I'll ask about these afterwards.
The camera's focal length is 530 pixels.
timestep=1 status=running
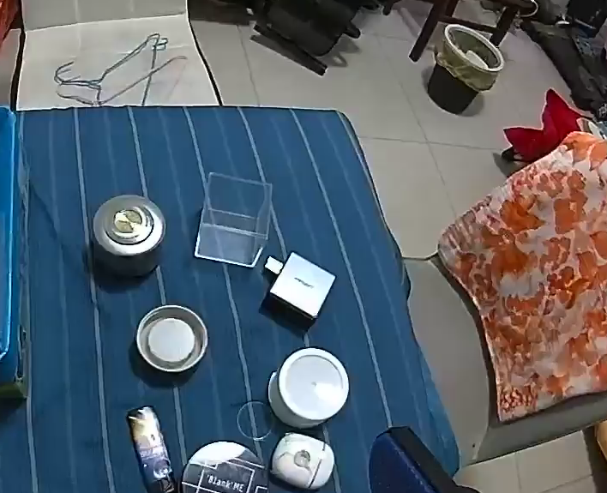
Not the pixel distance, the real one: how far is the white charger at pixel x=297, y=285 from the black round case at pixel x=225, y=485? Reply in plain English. Just about 200 millimetres.
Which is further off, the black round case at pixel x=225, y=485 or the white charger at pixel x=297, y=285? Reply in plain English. the white charger
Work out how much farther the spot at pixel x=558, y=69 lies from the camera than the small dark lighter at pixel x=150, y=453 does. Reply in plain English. Close to 1984 millimetres.
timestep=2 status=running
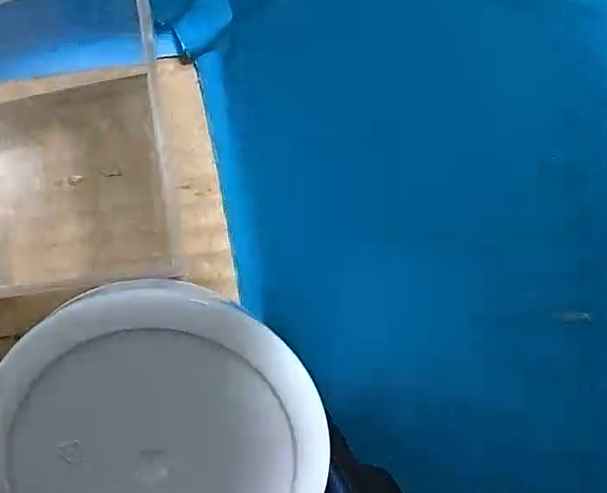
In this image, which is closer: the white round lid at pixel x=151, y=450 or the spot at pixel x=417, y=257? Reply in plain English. The white round lid at pixel x=151, y=450 is nearer the lens.
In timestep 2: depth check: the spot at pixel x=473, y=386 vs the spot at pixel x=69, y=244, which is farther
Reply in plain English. The more distant is the spot at pixel x=69, y=244.
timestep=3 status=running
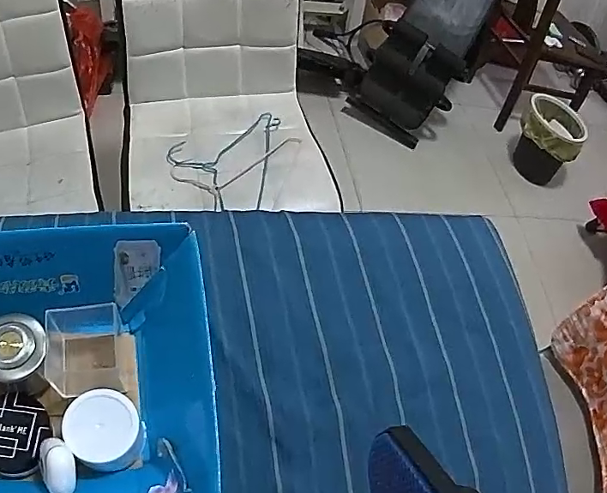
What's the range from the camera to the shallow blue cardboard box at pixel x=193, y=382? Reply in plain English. Close to 359 millimetres.
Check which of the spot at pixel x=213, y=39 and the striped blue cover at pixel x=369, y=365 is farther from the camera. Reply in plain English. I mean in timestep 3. It's the spot at pixel x=213, y=39.
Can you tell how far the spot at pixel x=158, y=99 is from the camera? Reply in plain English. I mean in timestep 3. That's 1102 millimetres.
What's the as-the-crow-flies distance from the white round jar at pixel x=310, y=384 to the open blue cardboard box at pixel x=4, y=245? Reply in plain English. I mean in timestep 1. That's roughly 286 millimetres.
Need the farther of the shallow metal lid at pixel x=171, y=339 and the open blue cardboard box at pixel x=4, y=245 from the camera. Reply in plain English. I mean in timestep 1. The shallow metal lid is further away.
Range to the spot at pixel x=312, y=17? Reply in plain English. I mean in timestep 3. 2125 millimetres, roughly.
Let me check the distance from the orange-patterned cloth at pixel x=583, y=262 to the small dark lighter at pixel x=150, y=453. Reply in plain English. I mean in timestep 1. Straight line: 671 millimetres.
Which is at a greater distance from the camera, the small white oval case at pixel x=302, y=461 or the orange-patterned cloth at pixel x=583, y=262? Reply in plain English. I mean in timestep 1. The orange-patterned cloth, I'd say.
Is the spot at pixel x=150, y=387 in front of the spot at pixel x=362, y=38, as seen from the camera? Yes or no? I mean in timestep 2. Yes.
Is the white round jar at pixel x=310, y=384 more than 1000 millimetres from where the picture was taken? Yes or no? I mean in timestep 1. No.
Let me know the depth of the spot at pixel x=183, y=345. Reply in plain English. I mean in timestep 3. 385 millimetres, roughly.
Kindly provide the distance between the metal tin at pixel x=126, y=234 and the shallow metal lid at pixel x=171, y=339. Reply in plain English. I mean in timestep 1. Estimated: 107 millimetres.
